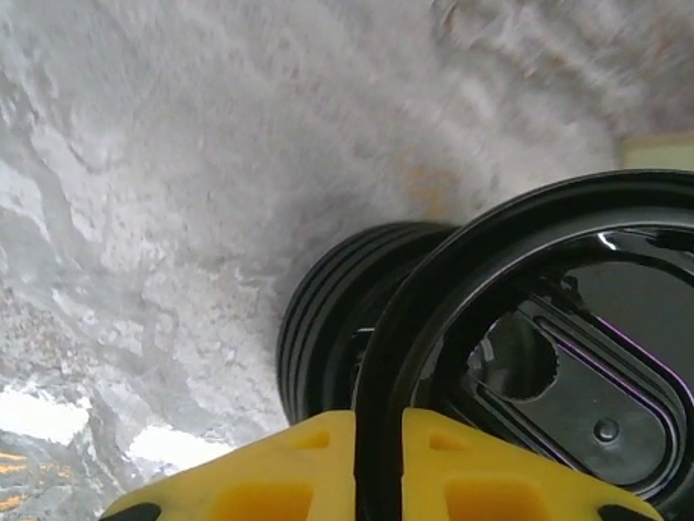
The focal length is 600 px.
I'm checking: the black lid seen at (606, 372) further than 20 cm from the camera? No.
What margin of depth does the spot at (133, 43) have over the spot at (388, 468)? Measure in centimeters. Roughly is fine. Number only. 10
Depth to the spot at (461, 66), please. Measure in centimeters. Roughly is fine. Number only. 21
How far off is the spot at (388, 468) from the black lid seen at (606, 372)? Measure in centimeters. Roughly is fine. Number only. 4
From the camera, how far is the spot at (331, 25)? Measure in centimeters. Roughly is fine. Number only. 20
